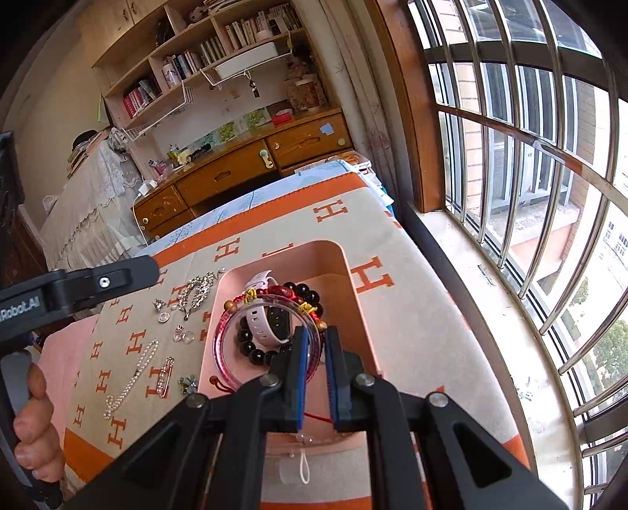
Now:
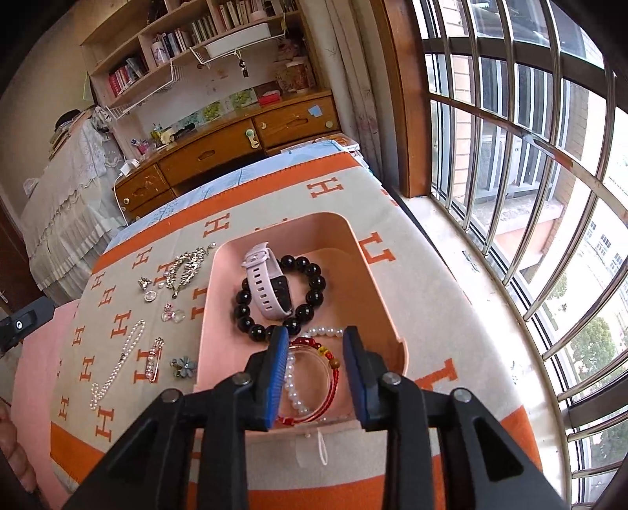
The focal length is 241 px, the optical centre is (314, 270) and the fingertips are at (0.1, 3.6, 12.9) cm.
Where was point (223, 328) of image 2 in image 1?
[224, 351]
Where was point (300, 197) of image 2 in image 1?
[307, 221]
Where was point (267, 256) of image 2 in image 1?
[266, 286]
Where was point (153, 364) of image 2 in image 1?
[163, 381]
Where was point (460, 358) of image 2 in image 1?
[453, 383]
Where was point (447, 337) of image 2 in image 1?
[442, 360]
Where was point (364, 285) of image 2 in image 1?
[356, 313]
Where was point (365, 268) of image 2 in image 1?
[354, 298]
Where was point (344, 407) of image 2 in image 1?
[330, 430]
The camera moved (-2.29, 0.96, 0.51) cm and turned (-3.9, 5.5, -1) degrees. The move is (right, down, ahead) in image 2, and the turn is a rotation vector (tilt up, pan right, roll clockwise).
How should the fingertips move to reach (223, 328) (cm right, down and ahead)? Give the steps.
Match in image 1: (224, 351)
Lens distortion: too large to triangulate
Estimated depth ≈ 18.6 cm
Right of the camera ≈ -7.6 cm
Down from the camera ≈ 4.8 cm
Offset = (right, down, depth) − fingertips = (-7.6, 4.8, 18.6) − (0.1, 3.6, 12.9) = (-7.7, 1.2, 5.7) cm
If I closed now, would that point be between the fingertips? no
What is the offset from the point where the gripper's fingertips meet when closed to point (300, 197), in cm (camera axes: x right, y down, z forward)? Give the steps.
Match in image 1: (307, 221)
Lens distortion: small
Without the rotation = (307, 221) rotated by (3.9, -5.5, 1) degrees = (284, 203)
Shift in x = 284 − 300 = -16 px
Pixels from centre = 284 − 314 = -30 px
Depth = (focal length × move right − pixels from centre × move ahead) ÷ shift = (241 × (-2.29) − (-30) × 0.51) ÷ (-16) = (-551.89 − (-15.3)) ÷ (-16) = -536.59 ÷ (-16) = 33.5 cm
Right of the camera ≈ -2.0 cm
Down from the camera ≈ -10.5 cm
Offset = (right, down, depth) − fingertips = (-2.0, -10.5, 33.5) − (0.1, 3.6, 12.9) = (-2.1, -14.1, 20.6) cm
If I closed now, would that point be between the fingertips? no
